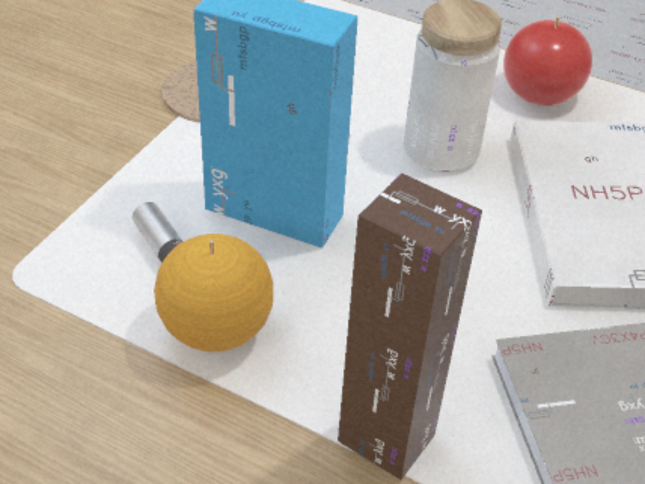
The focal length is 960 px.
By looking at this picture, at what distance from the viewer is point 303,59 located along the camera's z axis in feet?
1.931

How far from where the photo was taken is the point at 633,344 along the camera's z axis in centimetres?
61.8

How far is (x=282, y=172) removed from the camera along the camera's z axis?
658 millimetres

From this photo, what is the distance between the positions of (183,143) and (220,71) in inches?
6.27

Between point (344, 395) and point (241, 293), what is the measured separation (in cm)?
9.0

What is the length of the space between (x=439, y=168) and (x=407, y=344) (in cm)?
29.3

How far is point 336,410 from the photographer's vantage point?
592 millimetres

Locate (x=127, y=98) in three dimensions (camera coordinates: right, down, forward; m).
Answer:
(-0.166, -0.122, 0.815)

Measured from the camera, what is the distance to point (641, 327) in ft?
2.061

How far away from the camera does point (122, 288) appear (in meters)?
0.656

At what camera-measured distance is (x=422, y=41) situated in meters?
0.698

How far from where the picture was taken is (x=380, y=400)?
0.524 meters

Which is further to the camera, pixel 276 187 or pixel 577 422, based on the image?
pixel 276 187

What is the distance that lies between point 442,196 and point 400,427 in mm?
141

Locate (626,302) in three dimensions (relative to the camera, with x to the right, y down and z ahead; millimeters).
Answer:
(205, 41, 662)
